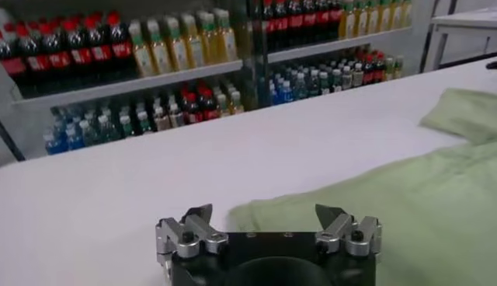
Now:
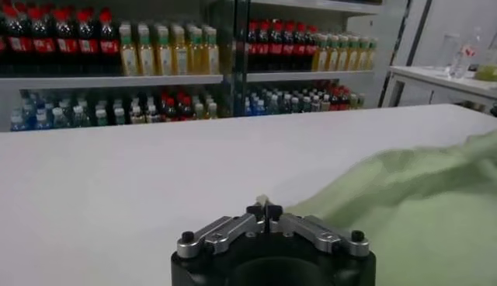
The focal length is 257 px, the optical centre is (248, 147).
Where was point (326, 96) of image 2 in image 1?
[358, 65]
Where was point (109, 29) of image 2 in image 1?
[118, 32]
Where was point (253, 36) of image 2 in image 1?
[269, 11]
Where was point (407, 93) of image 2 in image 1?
[452, 46]
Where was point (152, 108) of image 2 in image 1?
[174, 107]
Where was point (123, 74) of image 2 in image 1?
[140, 76]
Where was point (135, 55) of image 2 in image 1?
[149, 54]
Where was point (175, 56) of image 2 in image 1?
[189, 48]
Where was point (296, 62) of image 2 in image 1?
[320, 32]
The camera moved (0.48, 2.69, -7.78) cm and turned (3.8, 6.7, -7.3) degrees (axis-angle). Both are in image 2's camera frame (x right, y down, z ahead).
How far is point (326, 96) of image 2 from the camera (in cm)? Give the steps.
Match in image 1: (358, 65)
Lens distortion: small
With the camera's turn undone = (358, 65) rotated by (-3.8, -6.7, 7.3) degrees = (330, 98)
Shift in x = 330 - 326 = 4 px, too small to triangulate
Depth ≈ 157.3 cm
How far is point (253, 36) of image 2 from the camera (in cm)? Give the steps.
Match in image 1: (269, 11)
Lens distortion: small
With the camera's turn undone = (269, 11) rotated by (-3.8, -6.7, 7.3) degrees = (254, 35)
Shift in x = 254 - 253 = 1 px, too small to triangulate
Depth ≈ 125.7 cm
